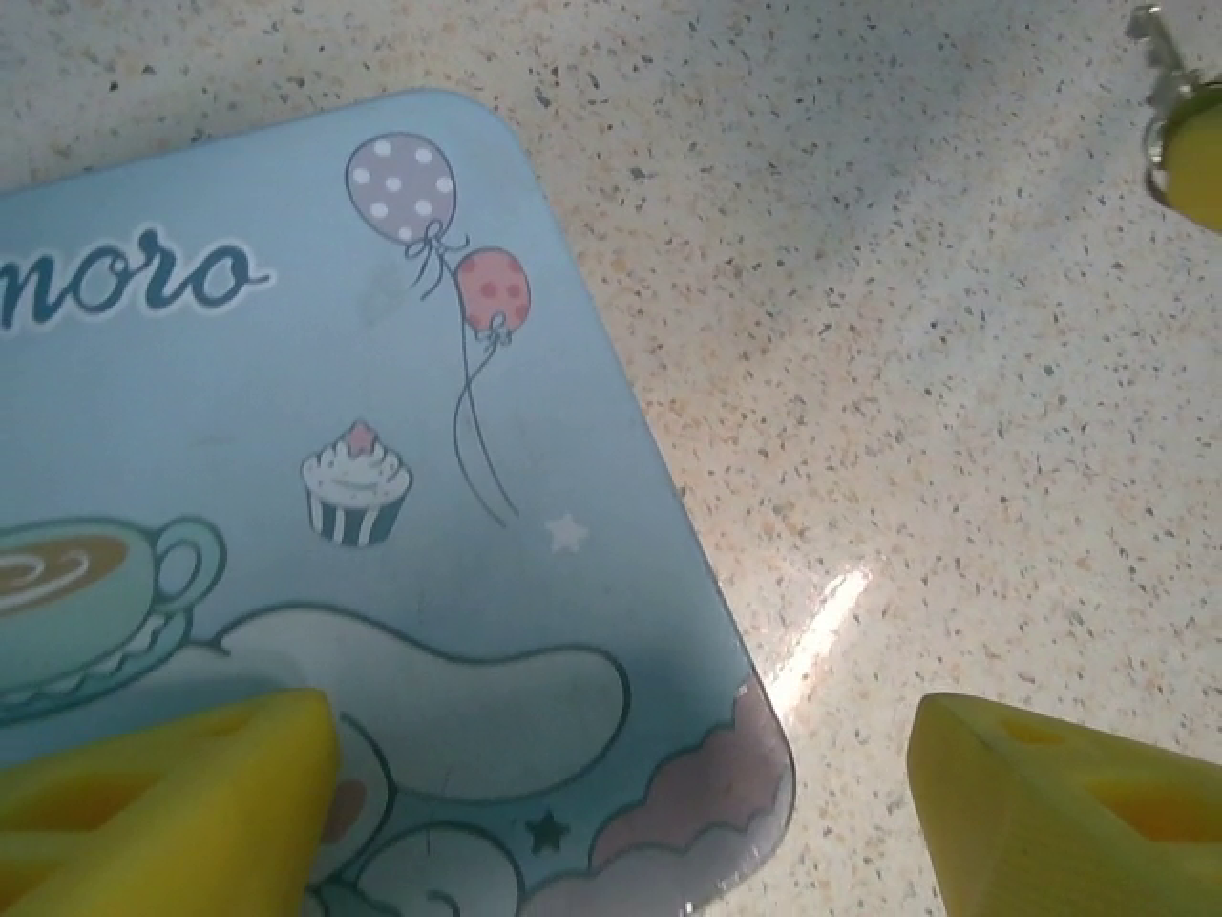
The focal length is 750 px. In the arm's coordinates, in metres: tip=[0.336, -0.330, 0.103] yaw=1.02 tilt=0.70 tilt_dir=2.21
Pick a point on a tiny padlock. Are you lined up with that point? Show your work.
Tiny padlock: pixel (1180, 142)
Going straight down, the gripper lands at: (592, 712)
Gap right in the picture ≈ 0.090 m
Gap up in the picture ≈ 0.090 m
Picture right, in the arm's axes = (cos(yaw), sin(yaw)) = (cos(1.02), sin(1.02)) = (0.523, 0.852)
Picture up, in the arm's axes = (-sin(yaw), cos(yaw)) = (-0.852, 0.523)
Move = gap right × picture right + gap up × picture up = 0.090 × (0.523, 0.852) + 0.090 × (-0.852, 0.523) = (-0.030, 0.124) m
New position = tip + move = (0.336, -0.330) + (-0.030, 0.124) = (0.306, -0.206) m
Distance to move = √((-0.030)² + 0.124²) = 0.128 m
Lined up (within 0.02 m)? 0.128 ≥ 0.02, so no
